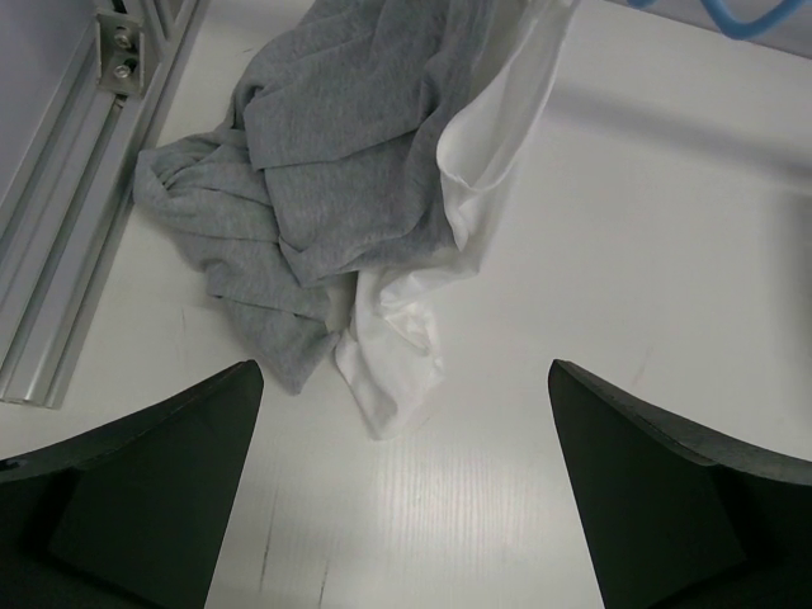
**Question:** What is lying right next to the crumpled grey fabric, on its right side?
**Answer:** a piece of white fabric

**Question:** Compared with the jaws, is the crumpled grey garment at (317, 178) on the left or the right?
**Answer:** left

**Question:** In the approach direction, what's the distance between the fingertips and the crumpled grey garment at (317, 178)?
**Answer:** 20.5 cm

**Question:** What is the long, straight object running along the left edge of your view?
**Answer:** a metal frame rail

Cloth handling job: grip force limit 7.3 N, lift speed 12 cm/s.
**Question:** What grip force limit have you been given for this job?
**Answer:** 7.3 N

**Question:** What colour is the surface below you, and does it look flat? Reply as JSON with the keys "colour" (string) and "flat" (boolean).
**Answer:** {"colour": "white", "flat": true}

